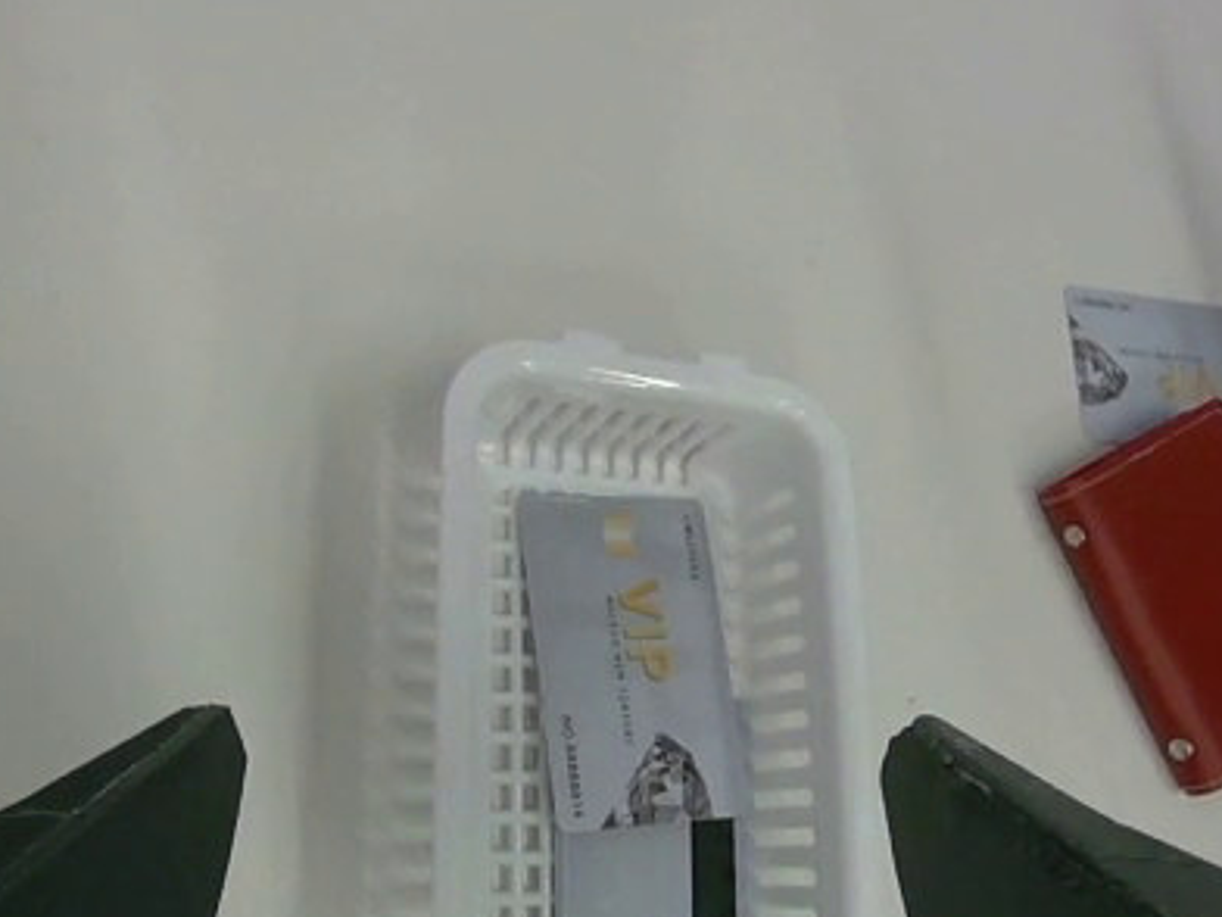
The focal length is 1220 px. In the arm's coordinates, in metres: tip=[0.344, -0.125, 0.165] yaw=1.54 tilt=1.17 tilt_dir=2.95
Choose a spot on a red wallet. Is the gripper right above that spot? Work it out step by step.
Red wallet: at (1176, 534)
Spot straight below the gripper: (329, 834)
Offset right in the picture ≈ 0.254 m
Offset up in the picture ≈ 0.097 m
Picture right, in the arm's axes = (cos(yaw), sin(yaw)) = (cos(1.54), sin(1.54)) = (0.031, 1.000)
Picture up, in the arm's axes = (-sin(yaw), cos(yaw)) = (-1.000, 0.031)
Move = offset right × picture right + offset up × picture up = 0.254 × (0.031, 1.000) + 0.097 × (-1.000, 0.031) = (-0.089, 0.257) m
New position = tip + move = (0.344, -0.125) + (-0.089, 0.257) = (0.255, 0.132) m
Distance to move = √((-0.089)² + 0.257²) = 0.272 m
Lined up (within 0.02 m)? 0.272 ≥ 0.02, so no
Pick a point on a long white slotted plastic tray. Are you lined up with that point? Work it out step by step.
Long white slotted plastic tray: at (575, 416)
Spot straight below the gripper: (329, 834)
Offset right in the picture ≈ 0.051 m
Offset up in the picture ≈ 0.103 m
Picture right, in the arm's axes = (cos(yaw), sin(yaw)) = (cos(1.54), sin(1.54)) = (0.031, 1.000)
Picture up, in the arm's axes = (-sin(yaw), cos(yaw)) = (-1.000, 0.031)
Move = offset right × picture right + offset up × picture up = 0.051 × (0.031, 1.000) + 0.103 × (-1.000, 0.031) = (-0.101, 0.054) m
New position = tip + move = (0.344, -0.125) + (-0.101, 0.054) = (0.243, -0.071) m
Distance to move = √((-0.101)² + 0.054²) = 0.115 m
Lined up (within 0.02 m)? 0.115 ≥ 0.02, so no
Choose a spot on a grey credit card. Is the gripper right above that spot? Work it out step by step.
Grey credit card: at (1148, 357)
Spot straight below the gripper: (329, 834)
Offset right in the picture ≈ 0.266 m
Offset up in the picture ≈ 0.165 m
Picture right, in the arm's axes = (cos(yaw), sin(yaw)) = (cos(1.54), sin(1.54)) = (0.031, 1.000)
Picture up, in the arm's axes = (-sin(yaw), cos(yaw)) = (-1.000, 0.031)
Move = offset right × picture right + offset up × picture up = 0.266 × (0.031, 1.000) + 0.165 × (-1.000, 0.031) = (-0.157, 0.271) m
New position = tip + move = (0.344, -0.125) + (-0.157, 0.271) = (0.187, 0.146) m
Distance to move = √((-0.157)² + 0.271²) = 0.313 m
Lined up (within 0.02 m)? 0.313 ≥ 0.02, so no
